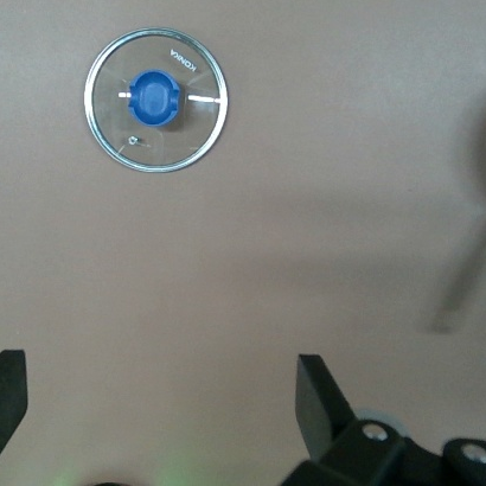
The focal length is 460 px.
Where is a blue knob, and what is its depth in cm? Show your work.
Location: (154, 89)
Edge pixels: (154, 70), (154, 126)
Apparent size = 126 − 70 = 56 px
True size ≈ 6.0 cm
Depth = focal length × true size / apparent size = 460 × 6.0 / 56 = 49.3 cm
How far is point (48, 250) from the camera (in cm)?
59.1
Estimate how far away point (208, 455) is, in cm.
64.0
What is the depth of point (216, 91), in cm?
56.0
